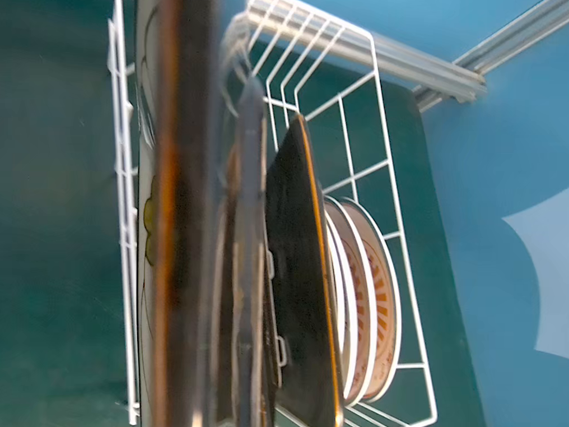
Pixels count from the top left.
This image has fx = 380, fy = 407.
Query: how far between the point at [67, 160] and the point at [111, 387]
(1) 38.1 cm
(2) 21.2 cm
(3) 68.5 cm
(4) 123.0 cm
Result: (2) 21.2 cm
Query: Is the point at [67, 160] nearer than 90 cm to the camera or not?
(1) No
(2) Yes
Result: (2) Yes
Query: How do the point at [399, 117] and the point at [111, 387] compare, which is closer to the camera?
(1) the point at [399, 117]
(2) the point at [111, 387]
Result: (2) the point at [111, 387]
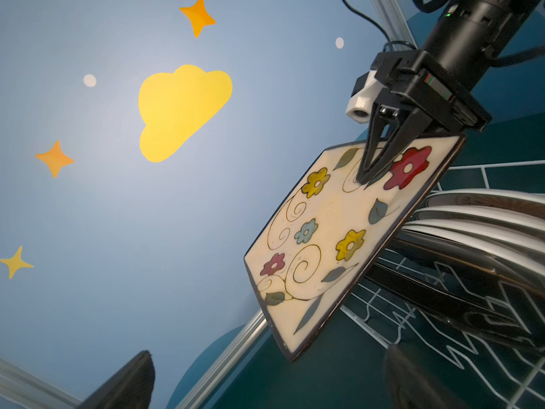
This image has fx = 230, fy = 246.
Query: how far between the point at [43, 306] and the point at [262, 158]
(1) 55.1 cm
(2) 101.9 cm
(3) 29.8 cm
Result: (1) 55.1 cm
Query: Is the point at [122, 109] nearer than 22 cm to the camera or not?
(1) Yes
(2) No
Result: (2) No
